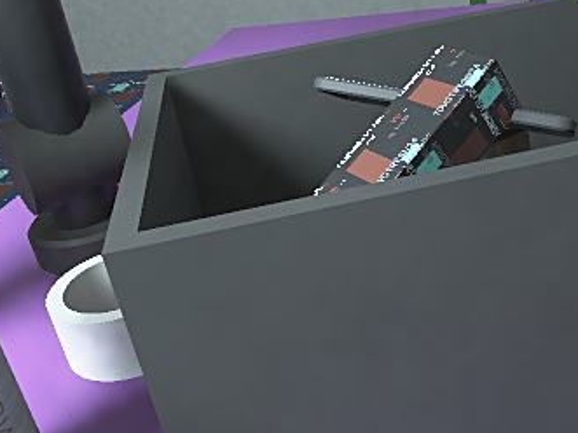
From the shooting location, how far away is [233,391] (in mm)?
339

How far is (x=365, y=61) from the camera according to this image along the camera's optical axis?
530mm

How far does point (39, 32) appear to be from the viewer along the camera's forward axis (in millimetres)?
573

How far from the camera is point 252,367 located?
334mm

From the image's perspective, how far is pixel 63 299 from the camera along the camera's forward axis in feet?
1.732

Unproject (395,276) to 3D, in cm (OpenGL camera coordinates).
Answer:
(4.7, -2.6, -32.0)

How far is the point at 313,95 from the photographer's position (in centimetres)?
53.7

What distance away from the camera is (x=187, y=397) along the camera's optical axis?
338mm

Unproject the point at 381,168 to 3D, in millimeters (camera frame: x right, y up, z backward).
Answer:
(48, 25, -381)

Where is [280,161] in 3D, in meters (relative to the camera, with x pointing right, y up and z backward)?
(-0.006, 0.041, -0.558)

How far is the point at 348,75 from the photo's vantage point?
533mm

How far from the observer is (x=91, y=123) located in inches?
24.47
